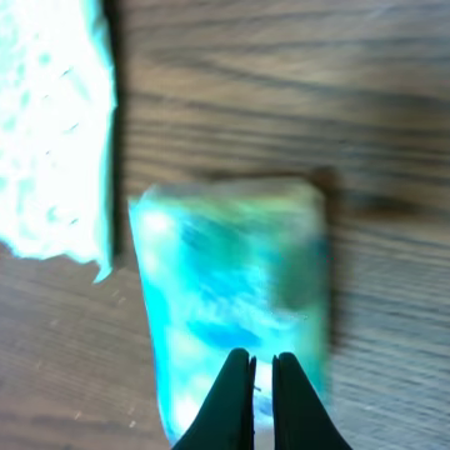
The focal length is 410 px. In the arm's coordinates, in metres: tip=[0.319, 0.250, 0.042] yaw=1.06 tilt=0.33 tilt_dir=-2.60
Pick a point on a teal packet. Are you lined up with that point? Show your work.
Teal packet: at (230, 236)
Spot straight below the gripper: (307, 306)
Gap right in the image ≈ -0.023 m
Gap up in the image ≈ 0.023 m
Image right, in the arm's axes = (cos(yaw), sin(yaw)) = (cos(1.06), sin(1.06)) = (0.489, 0.872)
Image up, in the arm's axes = (-sin(yaw), cos(yaw)) = (-0.872, 0.489)
Move = gap right × image right + gap up × image up = -0.023 × (0.489, 0.872) + 0.023 × (-0.872, 0.489) = (-0.031, -0.009) m
Goal = tip + move = (0.319, 0.250) + (-0.031, -0.009) = (0.288, 0.241) m
Distance to move = √((-0.031)² + (-0.009)²) = 0.032 m
Lined up (within 0.02 m)? 0.032 ≥ 0.02, so no
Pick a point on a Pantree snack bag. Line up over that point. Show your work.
Pantree snack bag: at (5, 60)
Spot straight below the gripper: (307, 306)
Gap right in the image ≈ -0.098 m
Gap up in the image ≈ 0.075 m
Image right, in the arm's axes = (cos(yaw), sin(yaw)) = (cos(1.06), sin(1.06)) = (0.489, 0.872)
Image up, in the arm's axes = (-sin(yaw), cos(yaw)) = (-0.872, 0.489)
Move = gap right × image right + gap up × image up = -0.098 × (0.489, 0.872) + 0.075 × (-0.872, 0.489) = (-0.113, -0.049) m
Goal = tip + move = (0.319, 0.250) + (-0.113, -0.049) = (0.206, 0.201) m
Distance to move = √((-0.113)² + (-0.049)²) = 0.123 m
Lined up to begin with (within 0.02 m)? 0.123 ≥ 0.02, so no
